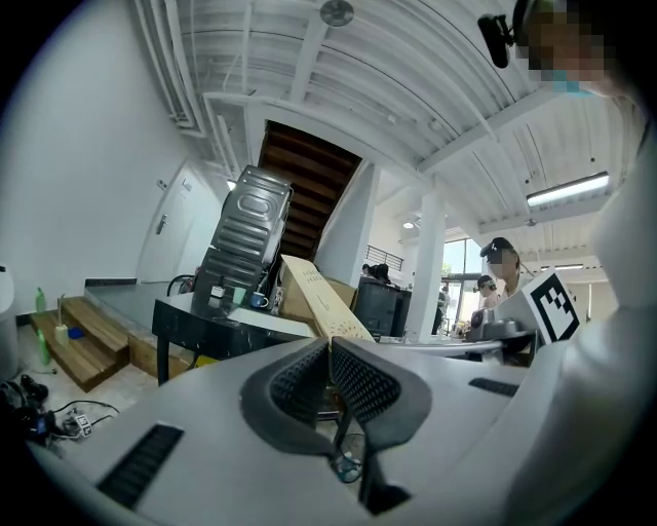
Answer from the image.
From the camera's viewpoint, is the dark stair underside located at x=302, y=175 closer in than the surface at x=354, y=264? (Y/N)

N

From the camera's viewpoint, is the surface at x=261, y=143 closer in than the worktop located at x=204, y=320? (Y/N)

N

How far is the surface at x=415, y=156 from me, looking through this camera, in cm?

159.3 cm.

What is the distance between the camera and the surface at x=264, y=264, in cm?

That's 125.5 cm.

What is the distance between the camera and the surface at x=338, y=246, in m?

Somewhere near 2.018 m.

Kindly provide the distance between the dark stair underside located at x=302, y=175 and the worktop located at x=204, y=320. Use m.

Just about 2.125 m.

